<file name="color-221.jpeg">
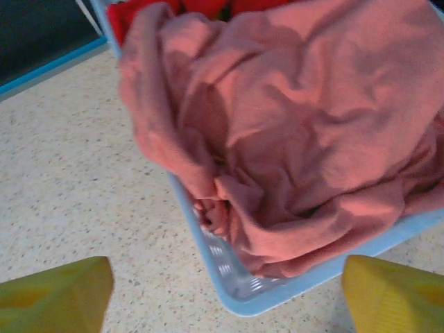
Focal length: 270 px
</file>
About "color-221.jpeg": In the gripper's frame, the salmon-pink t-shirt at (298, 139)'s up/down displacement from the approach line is 1.6cm up.
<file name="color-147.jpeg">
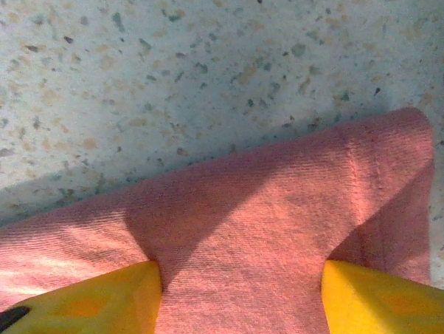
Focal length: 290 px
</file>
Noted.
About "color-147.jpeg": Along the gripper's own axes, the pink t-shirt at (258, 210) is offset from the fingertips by 0.5cm to the right, 2.4cm up and 0.2cm forward.
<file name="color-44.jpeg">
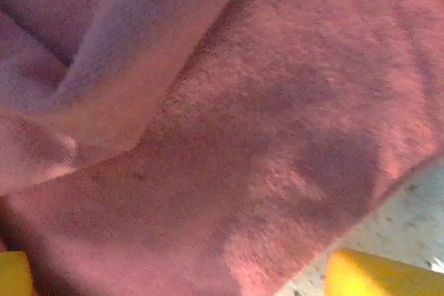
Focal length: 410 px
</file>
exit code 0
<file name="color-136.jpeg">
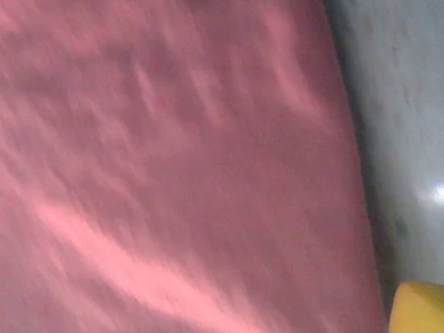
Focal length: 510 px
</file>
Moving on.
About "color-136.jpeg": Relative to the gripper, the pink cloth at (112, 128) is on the left.
